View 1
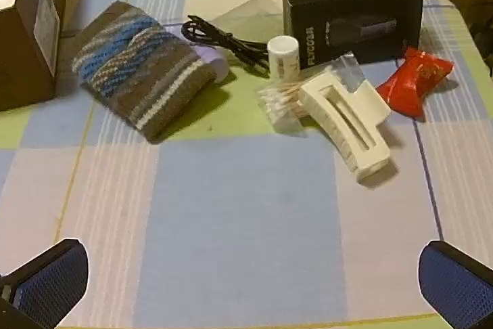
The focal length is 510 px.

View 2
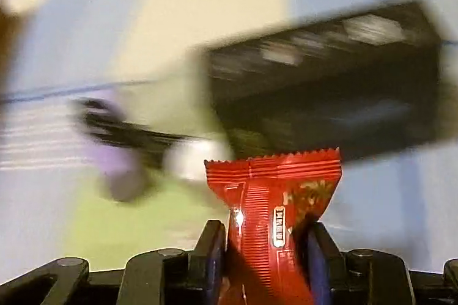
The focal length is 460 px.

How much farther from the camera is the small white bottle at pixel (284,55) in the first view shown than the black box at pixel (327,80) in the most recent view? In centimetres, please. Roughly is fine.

23 centimeters

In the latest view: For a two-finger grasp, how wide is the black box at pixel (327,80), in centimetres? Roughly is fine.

approx. 12 centimeters

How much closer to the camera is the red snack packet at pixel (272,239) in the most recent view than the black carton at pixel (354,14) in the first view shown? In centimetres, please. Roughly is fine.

33 centimeters

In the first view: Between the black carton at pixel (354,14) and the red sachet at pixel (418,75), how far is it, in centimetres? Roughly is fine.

approx. 8 centimeters

